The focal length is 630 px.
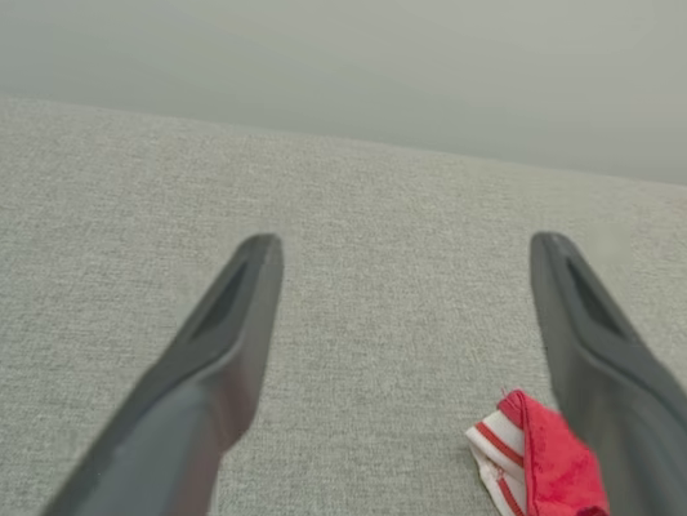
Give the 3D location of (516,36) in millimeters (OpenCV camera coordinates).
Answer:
(182, -234, 640)

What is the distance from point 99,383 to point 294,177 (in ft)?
0.622

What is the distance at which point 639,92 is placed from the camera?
0.674 m

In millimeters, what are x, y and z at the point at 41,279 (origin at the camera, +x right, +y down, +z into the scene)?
(-132, 9, 283)

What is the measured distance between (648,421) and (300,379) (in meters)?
0.201

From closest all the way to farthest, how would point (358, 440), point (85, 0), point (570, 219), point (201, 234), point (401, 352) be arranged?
point (358, 440) < point (401, 352) < point (201, 234) < point (570, 219) < point (85, 0)

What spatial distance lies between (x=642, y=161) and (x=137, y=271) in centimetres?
63.7

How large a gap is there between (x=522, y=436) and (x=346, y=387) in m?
0.072

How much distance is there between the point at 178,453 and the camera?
73mm

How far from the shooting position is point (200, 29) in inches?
25.42

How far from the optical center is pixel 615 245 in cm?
39.0

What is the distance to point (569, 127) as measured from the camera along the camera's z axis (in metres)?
0.703

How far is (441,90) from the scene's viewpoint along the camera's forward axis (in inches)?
26.77

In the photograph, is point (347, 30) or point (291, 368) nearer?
point (291, 368)

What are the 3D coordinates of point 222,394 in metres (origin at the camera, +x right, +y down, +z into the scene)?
(-0.015, 0.017, 0.081)

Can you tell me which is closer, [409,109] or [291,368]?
[291,368]

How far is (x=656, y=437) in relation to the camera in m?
0.069

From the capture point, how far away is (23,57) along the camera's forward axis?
0.670m

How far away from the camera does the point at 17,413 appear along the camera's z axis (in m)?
0.230

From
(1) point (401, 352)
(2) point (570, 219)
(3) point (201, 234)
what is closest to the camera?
(1) point (401, 352)

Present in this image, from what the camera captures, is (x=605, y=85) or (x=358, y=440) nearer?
(x=358, y=440)

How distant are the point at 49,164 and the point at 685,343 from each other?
35.9 cm

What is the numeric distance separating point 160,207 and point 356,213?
10.9 cm
